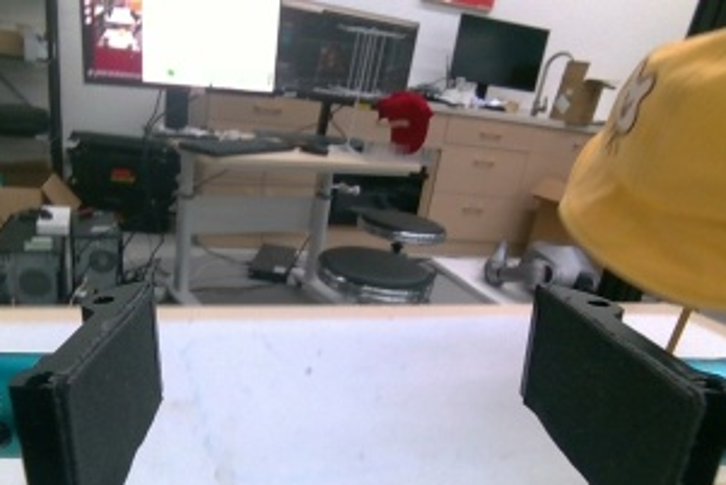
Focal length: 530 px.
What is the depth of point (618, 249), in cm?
31.4
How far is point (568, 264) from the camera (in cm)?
237.4
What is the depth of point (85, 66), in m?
1.532
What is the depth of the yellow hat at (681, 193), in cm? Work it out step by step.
Real size ~ 14.5 cm
Edges: (681, 42), (681, 302)
Size in the image = 302 - 42 = 260 px
Distance = focal length * real size / size in the image = 530 * 14.5 / 260 = 29.6 cm
